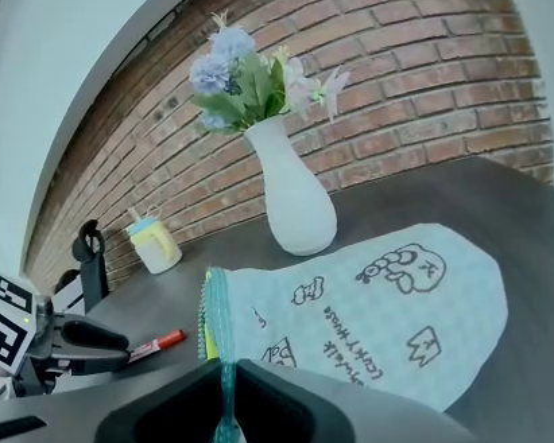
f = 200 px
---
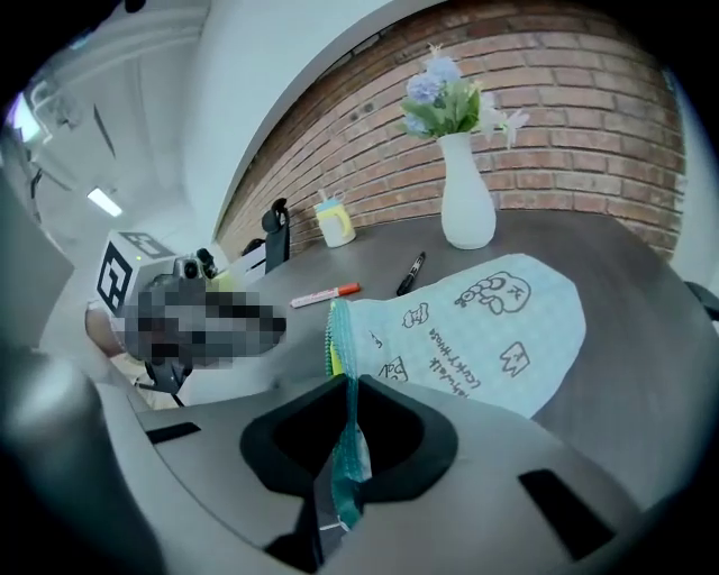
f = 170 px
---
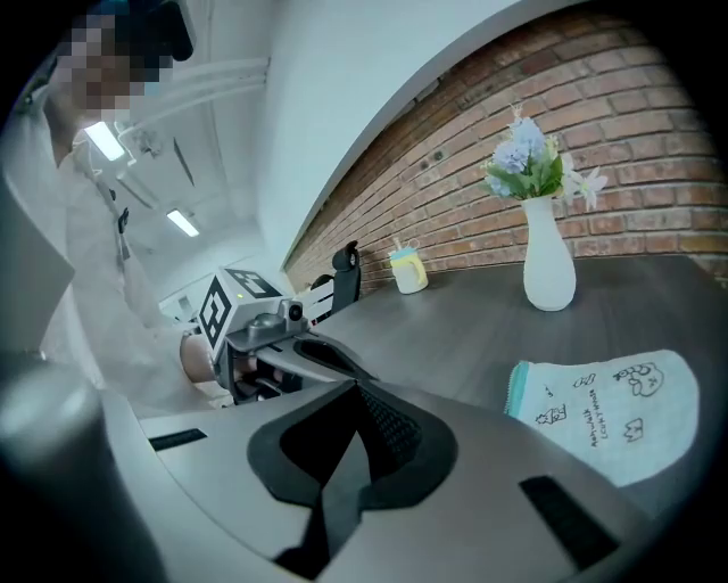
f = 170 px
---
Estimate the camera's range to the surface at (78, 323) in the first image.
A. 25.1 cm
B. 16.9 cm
B
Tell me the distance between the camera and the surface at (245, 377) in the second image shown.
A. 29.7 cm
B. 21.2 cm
B
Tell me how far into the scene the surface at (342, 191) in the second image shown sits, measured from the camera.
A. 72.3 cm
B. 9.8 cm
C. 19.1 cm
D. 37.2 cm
A
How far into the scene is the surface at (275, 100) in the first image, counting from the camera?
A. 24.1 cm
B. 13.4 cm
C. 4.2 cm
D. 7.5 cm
A
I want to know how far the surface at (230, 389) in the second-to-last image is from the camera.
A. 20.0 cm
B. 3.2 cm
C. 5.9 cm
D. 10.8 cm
A
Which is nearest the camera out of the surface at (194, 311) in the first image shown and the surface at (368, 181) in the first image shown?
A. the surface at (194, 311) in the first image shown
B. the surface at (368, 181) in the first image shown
A
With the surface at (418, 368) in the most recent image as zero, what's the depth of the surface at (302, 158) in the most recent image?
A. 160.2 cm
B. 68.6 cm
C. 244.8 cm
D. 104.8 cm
B
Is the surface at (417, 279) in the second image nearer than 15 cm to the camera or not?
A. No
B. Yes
A
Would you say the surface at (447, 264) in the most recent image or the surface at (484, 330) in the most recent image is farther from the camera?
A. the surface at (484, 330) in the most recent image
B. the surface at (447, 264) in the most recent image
B
